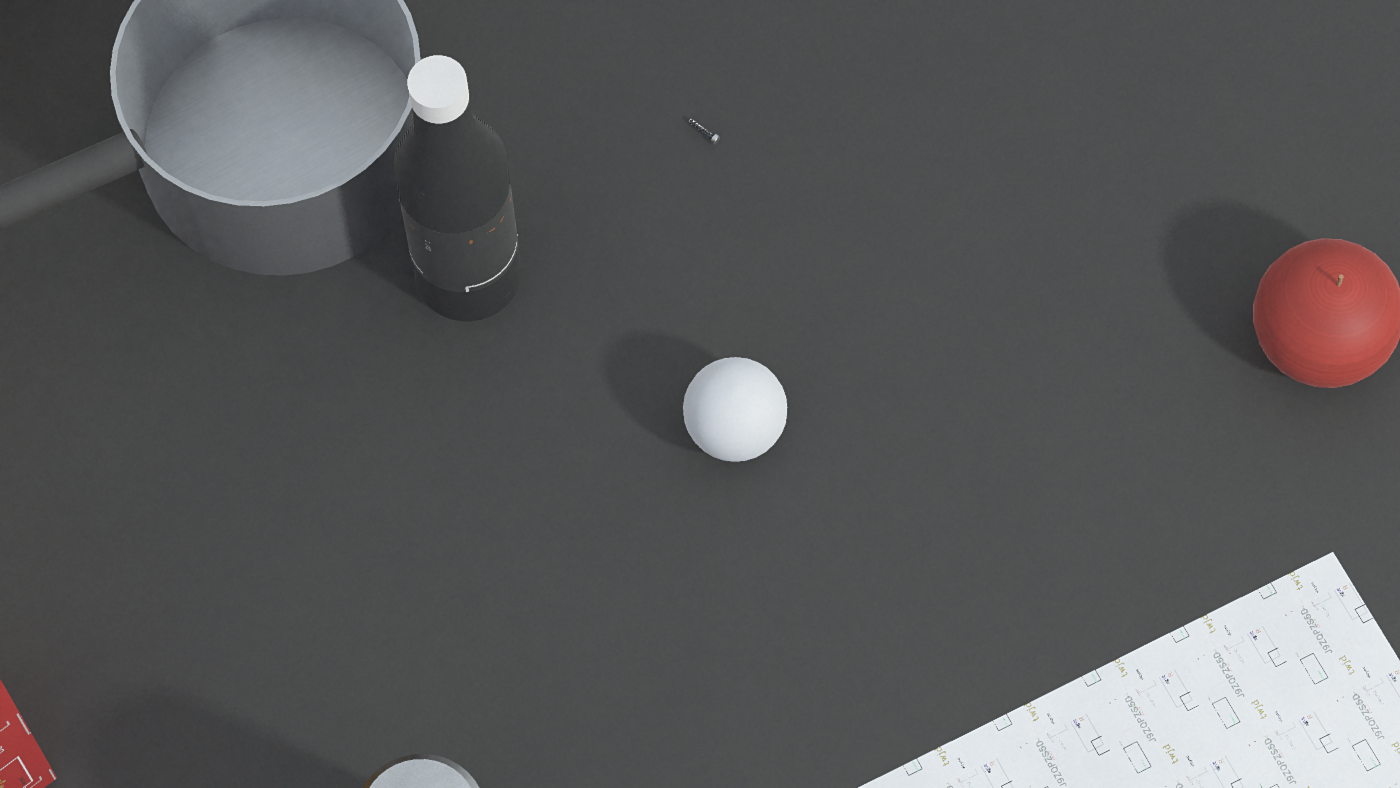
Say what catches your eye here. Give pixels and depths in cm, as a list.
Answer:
- bottle (456,198): 196.1 cm
- pot (252,128): 214.0 cm

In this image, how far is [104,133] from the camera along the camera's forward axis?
2145 millimetres

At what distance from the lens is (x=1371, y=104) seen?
2143mm

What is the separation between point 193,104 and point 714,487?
14.93 inches

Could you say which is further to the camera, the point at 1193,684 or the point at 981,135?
the point at 981,135

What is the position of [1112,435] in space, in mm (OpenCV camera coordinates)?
(227, 23, 2066)

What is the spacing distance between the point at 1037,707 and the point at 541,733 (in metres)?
0.265

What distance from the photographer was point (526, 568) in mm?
2039

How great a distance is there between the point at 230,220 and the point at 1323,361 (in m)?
0.597

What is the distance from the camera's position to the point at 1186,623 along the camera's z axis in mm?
2023

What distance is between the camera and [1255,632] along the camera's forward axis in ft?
6.627

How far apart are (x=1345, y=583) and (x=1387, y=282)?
0.539ft

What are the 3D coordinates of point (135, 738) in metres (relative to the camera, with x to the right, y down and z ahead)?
(-0.301, 0.184, 2.004)

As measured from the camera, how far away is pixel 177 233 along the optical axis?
2112mm

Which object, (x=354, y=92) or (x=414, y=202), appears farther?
(x=354, y=92)

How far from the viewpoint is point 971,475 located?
81.00 inches

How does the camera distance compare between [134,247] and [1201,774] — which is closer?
[1201,774]

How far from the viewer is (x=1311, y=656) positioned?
201.4 cm
